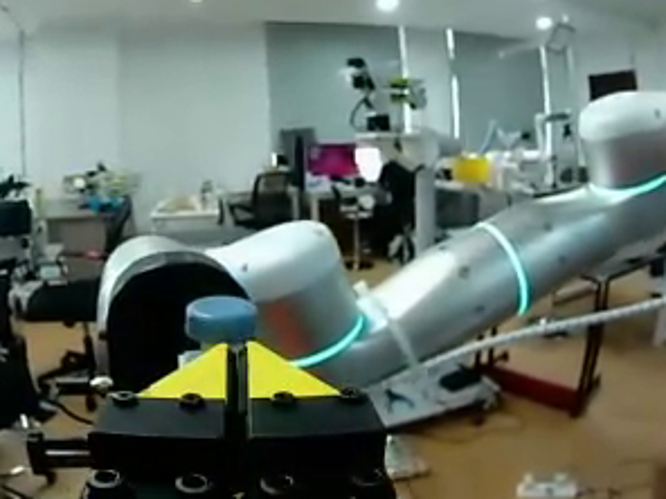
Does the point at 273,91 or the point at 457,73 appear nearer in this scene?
the point at 273,91

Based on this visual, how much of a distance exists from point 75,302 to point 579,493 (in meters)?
2.312

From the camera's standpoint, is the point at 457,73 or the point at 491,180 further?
the point at 457,73

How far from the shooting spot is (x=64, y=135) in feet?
13.564

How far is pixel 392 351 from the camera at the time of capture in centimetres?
40.6

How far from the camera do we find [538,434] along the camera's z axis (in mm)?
1882

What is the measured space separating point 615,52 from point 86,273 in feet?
22.038

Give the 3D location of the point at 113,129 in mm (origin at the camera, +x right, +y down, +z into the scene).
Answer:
(-2186, -1182, 4319)

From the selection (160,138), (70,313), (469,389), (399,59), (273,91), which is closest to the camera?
(70,313)

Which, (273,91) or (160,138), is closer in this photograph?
(160,138)

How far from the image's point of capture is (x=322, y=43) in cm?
509.2

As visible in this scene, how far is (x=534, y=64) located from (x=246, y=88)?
416.5 centimetres

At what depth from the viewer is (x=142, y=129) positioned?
445.4 cm

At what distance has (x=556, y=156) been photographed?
14.517ft

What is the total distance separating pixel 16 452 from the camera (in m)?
1.555

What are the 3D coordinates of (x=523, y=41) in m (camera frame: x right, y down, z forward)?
(2.777, -2.713, 5.851)

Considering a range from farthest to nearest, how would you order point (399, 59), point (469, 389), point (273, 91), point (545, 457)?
point (399, 59) → point (273, 91) → point (469, 389) → point (545, 457)

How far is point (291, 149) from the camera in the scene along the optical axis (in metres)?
5.071

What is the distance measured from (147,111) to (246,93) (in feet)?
3.535

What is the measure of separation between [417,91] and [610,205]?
5.960 ft

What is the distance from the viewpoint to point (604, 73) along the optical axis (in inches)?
224.58

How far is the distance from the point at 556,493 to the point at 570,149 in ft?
12.924

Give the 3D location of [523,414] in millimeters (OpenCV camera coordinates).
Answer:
(921, 799, 2057)
